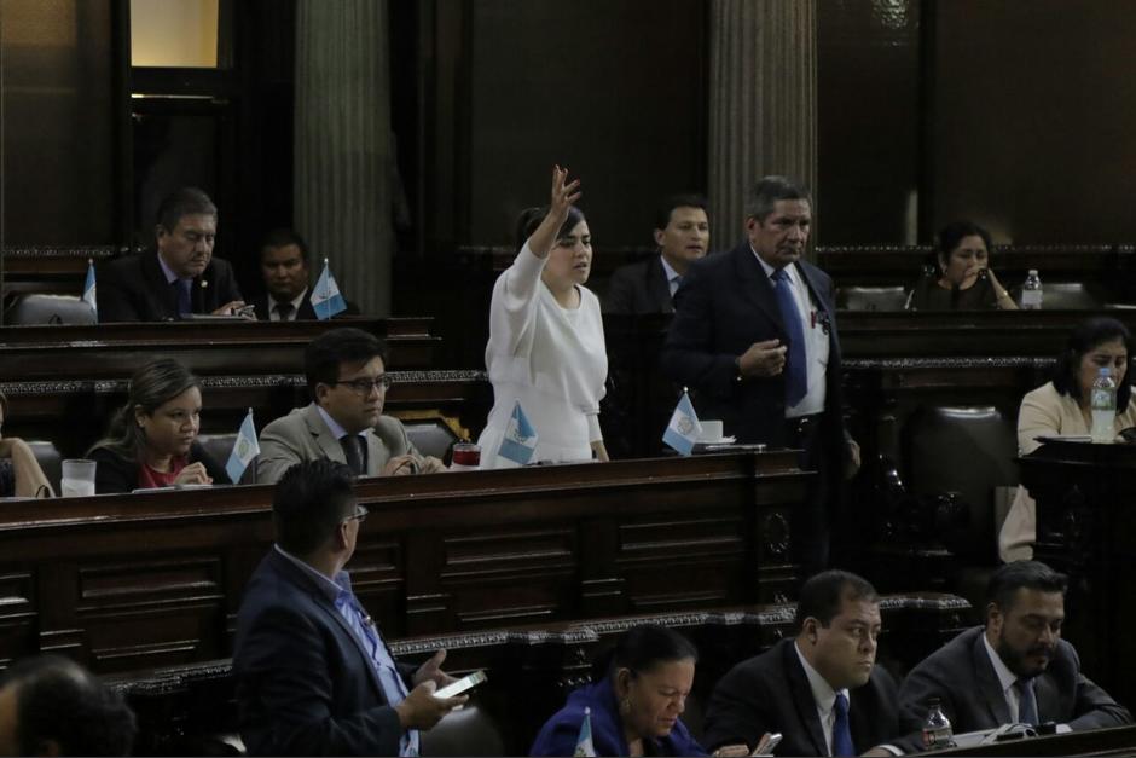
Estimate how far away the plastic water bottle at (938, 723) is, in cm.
853.9
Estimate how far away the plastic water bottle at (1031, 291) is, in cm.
1856.2
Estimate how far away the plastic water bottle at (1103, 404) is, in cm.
1311.7
